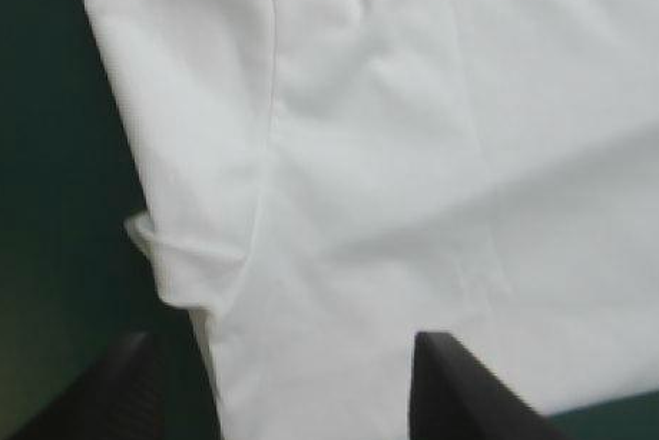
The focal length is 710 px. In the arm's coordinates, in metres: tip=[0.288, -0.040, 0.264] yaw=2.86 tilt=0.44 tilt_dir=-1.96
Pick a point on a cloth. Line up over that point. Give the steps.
Cloth: pixel (416, 108)
Going straight down, the gripper lands at: (270, 306)
Offset right in the picture ≈ 0.062 m
Offset up in the picture ≈ 0.078 m
Picture right, in the arm's axes = (cos(yaw), sin(yaw)) = (cos(2.86), sin(2.86)) = (-0.961, 0.278)
Picture up, in the arm's axes = (-sin(yaw), cos(yaw)) = (-0.278, -0.961)
Move = offset right × picture right + offset up × picture up = 0.062 × (-0.961, 0.278) + 0.078 × (-0.278, -0.961) = (-0.081, -0.058) m
Target = tip + move = (0.288, -0.040) + (-0.081, -0.058) = (0.207, -0.098) m
Length of the move = √((-0.081)² + (-0.058)²) = 0.100 m
Lined up to begin with (within 0.02 m)? 0.100 ≥ 0.02, so no
